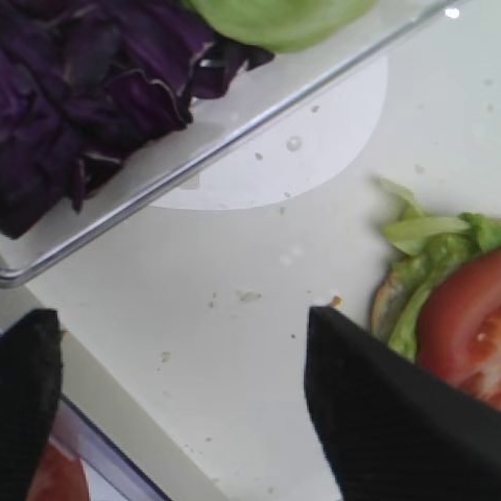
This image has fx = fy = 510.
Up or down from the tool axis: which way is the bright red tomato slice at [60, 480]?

down

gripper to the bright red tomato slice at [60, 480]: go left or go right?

left

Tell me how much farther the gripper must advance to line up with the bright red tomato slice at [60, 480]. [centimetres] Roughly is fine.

4

